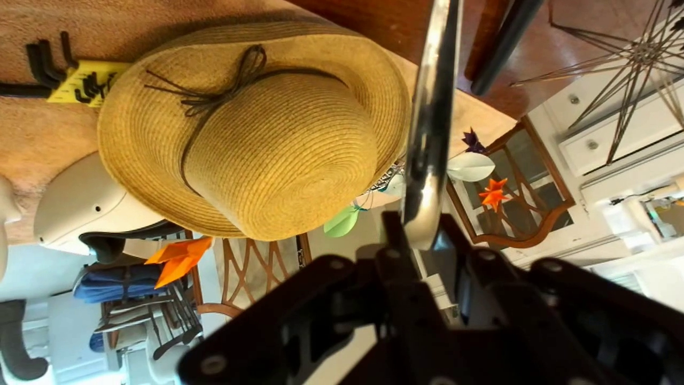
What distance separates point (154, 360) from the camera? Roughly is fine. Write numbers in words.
Three hundred two centimetres
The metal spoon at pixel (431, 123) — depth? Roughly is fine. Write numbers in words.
Fifteen centimetres
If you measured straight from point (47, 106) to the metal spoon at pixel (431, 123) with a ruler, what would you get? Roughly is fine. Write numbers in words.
Thirty-eight centimetres
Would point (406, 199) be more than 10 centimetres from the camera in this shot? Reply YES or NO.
YES
